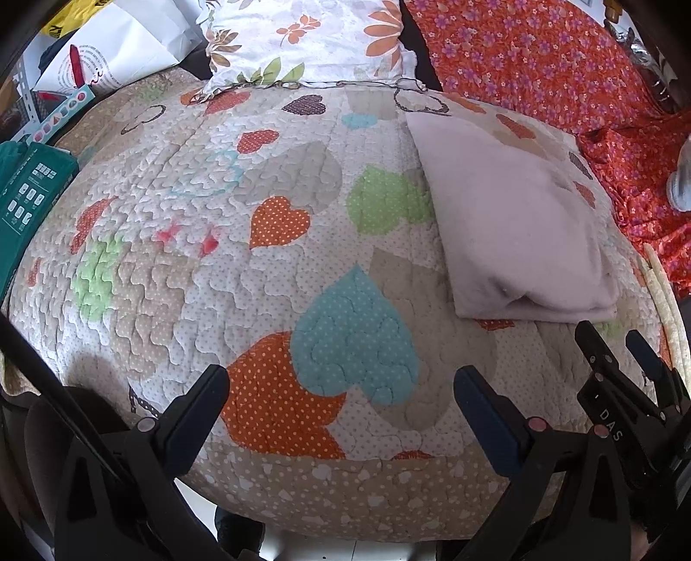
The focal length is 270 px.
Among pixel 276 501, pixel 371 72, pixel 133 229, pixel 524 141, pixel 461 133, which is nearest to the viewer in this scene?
pixel 276 501

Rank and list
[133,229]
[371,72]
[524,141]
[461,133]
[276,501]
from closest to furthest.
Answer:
1. [276,501]
2. [133,229]
3. [461,133]
4. [524,141]
5. [371,72]

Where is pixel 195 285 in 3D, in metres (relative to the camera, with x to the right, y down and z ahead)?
(-0.114, -0.003, 0.184)

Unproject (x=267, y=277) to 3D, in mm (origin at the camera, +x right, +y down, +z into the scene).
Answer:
(-56, -9, 192)

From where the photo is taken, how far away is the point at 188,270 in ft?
0.625

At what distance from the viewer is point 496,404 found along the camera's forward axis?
7.3 cm

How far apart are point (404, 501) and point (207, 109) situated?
57.3 cm

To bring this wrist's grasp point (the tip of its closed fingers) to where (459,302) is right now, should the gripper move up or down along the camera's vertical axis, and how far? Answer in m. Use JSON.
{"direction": "up", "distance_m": 0.026}

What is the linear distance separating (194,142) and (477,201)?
0.370m

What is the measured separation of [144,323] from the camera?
0.167 metres

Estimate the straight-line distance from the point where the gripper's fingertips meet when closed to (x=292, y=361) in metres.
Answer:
0.047

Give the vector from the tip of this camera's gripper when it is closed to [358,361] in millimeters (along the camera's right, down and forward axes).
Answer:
(11, 11, 33)

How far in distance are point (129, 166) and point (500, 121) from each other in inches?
24.84

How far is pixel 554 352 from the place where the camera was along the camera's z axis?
0.165 meters

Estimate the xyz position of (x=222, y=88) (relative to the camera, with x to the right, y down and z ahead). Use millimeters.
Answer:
(-228, -384, 360)

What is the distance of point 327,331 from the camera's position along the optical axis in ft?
0.566

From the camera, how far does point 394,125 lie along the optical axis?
31.0 centimetres

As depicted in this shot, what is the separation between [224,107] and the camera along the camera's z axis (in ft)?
1.129

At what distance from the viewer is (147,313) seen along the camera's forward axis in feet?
0.562

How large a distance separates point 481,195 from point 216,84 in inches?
19.85

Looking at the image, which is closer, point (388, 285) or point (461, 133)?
point (388, 285)

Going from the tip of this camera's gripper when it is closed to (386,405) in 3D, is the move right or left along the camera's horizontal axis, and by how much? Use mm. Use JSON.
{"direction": "right", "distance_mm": 28}

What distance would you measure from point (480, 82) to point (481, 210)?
510 mm

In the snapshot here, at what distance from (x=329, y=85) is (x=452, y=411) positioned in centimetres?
50.7

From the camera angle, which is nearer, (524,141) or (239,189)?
(239,189)

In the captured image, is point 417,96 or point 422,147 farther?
point 417,96

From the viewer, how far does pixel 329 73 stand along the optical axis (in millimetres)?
361
